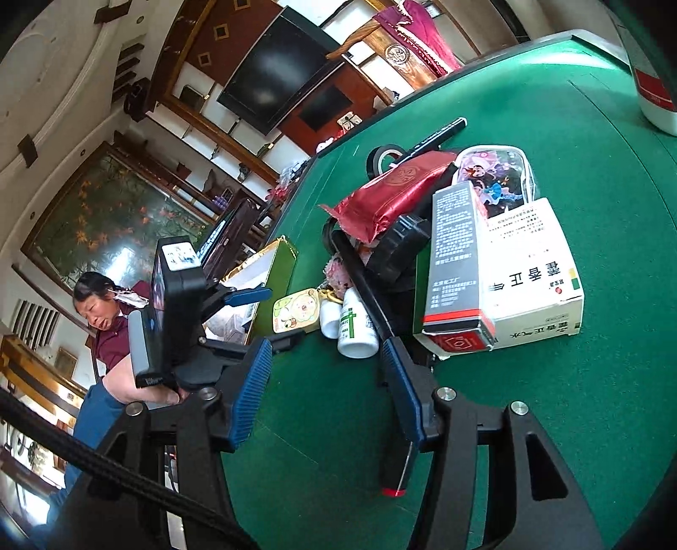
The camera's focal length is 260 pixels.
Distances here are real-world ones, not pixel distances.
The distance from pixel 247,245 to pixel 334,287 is 2.0 m.
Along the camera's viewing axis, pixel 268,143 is 2.4 m out.
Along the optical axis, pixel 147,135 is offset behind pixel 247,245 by 0.4 m.
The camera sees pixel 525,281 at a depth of 0.1 m.
